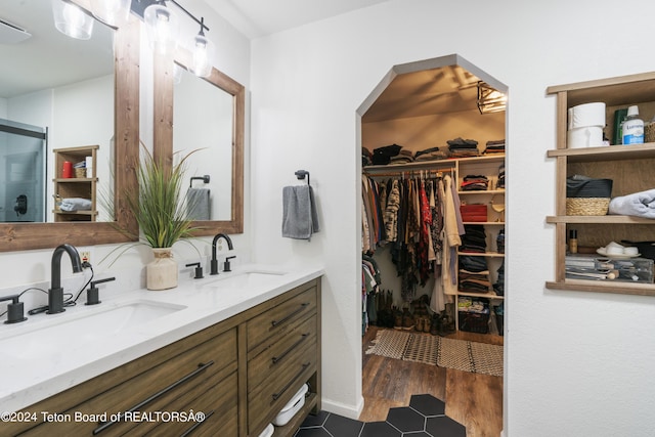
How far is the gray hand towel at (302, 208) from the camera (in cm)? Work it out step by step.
Opposite edges: (301, 184), (301, 240)
True size ≈ 35.4 cm
Apparent size = 240 - 184 = 56 px
Focal length ≈ 300 px
Depth = focal length * true size / apparent size = 300 * 35.4 / 56 = 189.6 cm
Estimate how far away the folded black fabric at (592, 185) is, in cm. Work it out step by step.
Opposite edges: (566, 186), (612, 187)
True size ≈ 22.8 cm
Apparent size = sqrt((612 - 566)^2 + (187 - 186)^2) = 46 px
Depth = focal length * true size / apparent size = 300 * 22.8 / 46 = 148.7 cm
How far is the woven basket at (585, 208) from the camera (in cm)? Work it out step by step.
Opposite edges: (565, 206), (608, 206)
True size ≈ 20.7 cm
Apparent size = 608 - 565 = 43 px
Depth = focal length * true size / apparent size = 300 * 20.7 / 43 = 144.4 cm
